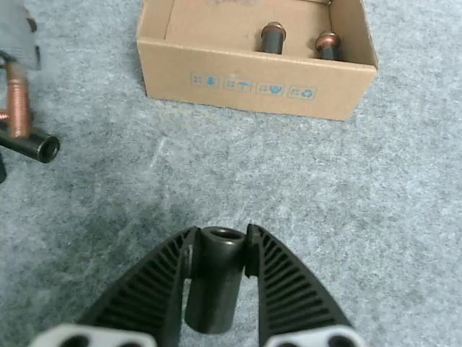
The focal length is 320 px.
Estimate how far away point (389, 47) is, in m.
0.30
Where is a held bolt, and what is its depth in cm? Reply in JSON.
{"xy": [16, 101], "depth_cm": 16.9}
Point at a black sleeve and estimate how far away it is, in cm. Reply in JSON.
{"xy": [215, 285], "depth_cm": 12.1}
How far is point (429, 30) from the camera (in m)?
0.33
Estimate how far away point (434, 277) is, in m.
0.20
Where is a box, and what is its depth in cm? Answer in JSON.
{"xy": [253, 90], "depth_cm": 22.6}
